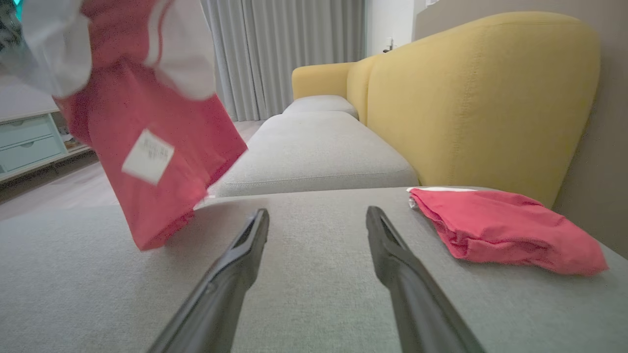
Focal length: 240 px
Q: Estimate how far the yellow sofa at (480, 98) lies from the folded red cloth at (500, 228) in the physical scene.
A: 36.7 centimetres
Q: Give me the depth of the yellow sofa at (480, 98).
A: 48.9 centimetres
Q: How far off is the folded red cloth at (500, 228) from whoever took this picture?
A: 24.8 centimetres
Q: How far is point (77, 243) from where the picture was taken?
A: 33.2 centimetres
